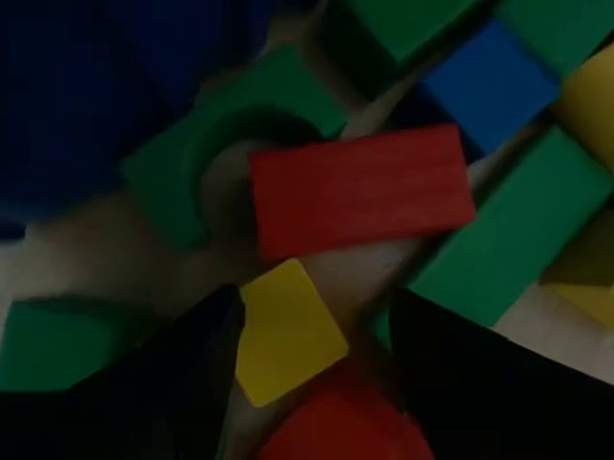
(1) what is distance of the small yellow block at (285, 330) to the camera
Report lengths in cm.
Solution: Close to 10.0 centimetres.
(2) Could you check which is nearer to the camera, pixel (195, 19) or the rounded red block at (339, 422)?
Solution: Pixel (195, 19) is closer to the camera.
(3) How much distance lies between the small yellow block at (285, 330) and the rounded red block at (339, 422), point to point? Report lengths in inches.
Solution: It comes to 1.6 inches.
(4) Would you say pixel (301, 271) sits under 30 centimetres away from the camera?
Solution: Yes
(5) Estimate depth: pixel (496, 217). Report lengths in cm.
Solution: I'd say 12.8 centimetres.
